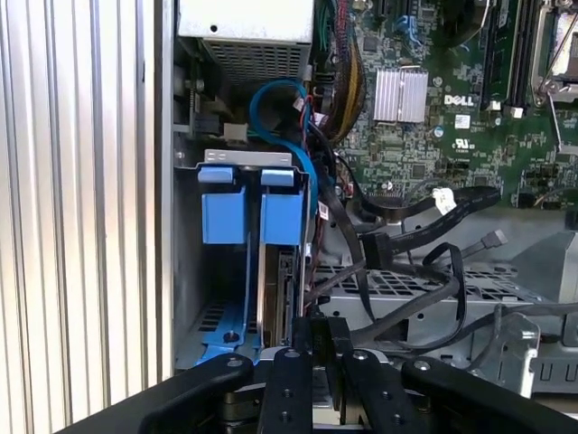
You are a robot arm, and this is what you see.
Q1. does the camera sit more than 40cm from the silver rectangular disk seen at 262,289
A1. No.

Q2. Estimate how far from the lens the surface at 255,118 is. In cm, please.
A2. ~24.0cm.

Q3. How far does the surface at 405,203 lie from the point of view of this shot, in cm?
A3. ~31.8cm.

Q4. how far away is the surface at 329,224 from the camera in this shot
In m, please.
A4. ~0.333m.

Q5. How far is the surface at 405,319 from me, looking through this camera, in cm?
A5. ~25.4cm.

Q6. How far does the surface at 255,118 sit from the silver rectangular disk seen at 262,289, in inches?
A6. ~4.5in.

